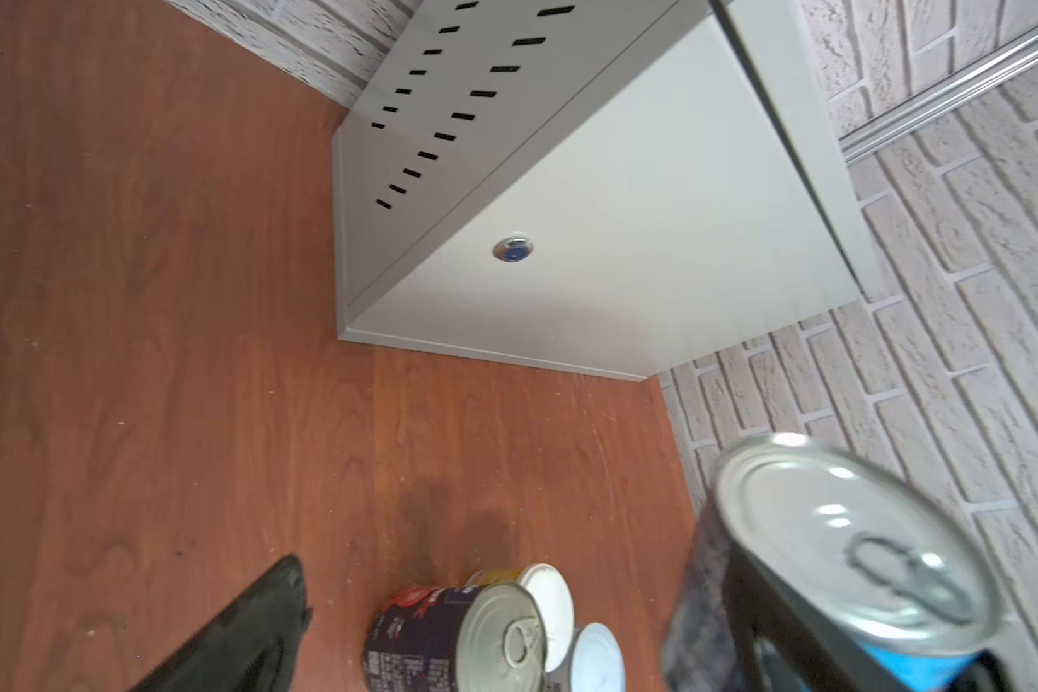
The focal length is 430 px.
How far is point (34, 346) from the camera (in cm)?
23.4
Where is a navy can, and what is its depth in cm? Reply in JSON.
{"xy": [449, 638], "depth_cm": 24.5}
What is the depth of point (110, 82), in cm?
30.8
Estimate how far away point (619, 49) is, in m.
0.20
